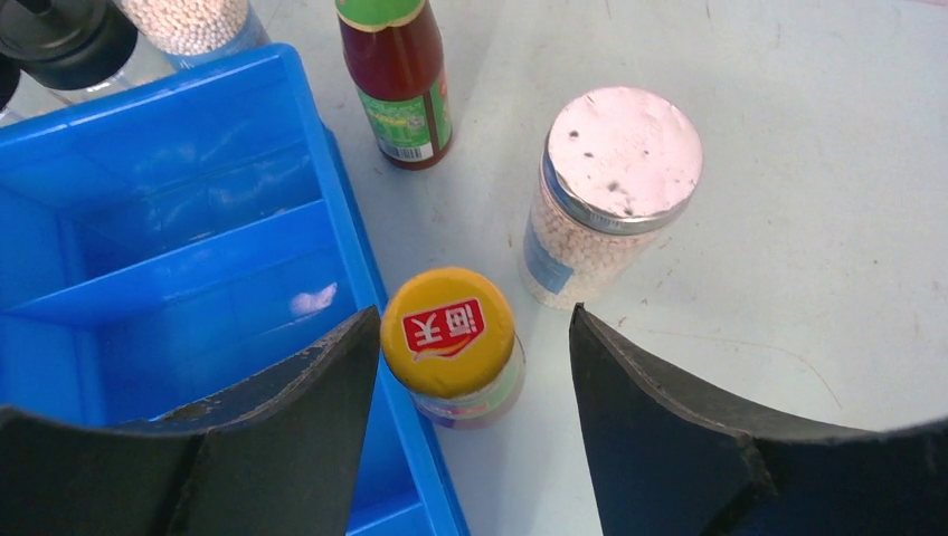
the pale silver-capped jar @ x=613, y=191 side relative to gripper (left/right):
right
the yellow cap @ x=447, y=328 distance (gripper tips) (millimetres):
33
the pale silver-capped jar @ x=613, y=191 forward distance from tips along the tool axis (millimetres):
48
